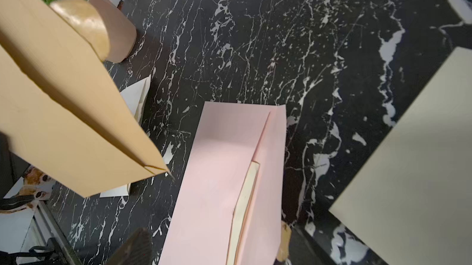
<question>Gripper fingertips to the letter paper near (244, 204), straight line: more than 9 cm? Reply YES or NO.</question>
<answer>YES</answer>
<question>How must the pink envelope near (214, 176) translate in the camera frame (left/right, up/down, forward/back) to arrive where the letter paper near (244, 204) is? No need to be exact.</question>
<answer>3 cm to the right; 2 cm down; 3 cm back</answer>
